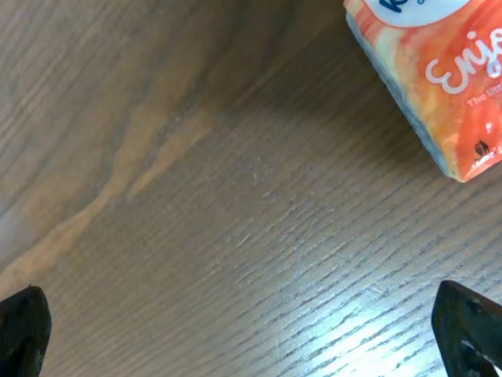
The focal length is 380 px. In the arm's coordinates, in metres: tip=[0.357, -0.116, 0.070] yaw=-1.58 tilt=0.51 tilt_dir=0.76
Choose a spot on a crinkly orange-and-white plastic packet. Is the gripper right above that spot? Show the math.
Crinkly orange-and-white plastic packet: pixel (484, 39)
Spot straight below the gripper: (301, 245)
Error right in the image ≈ 0.060 m
Error up in the image ≈ 0.075 m
Image right, in the arm's axes = (cos(yaw), sin(yaw)) = (cos(-1.58), sin(-1.58)) = (-0.009, -1.000)
Image up, in the arm's axes = (-sin(yaw), cos(yaw)) = (1.000, -0.009)
Move = error right * image right + error up * image up = 0.060 * (-0.009, -1.000) + 0.075 * (1.000, -0.009) = (0.074, -0.061) m
Target = tip + move = (0.357, -0.116) + (0.074, -0.061) = (0.431, -0.177) m
Length of the move = sqrt(0.074^2 + (-0.061)^2) = 0.096 m
Lined up (within 0.02 m)? 0.096 >= 0.02, so no
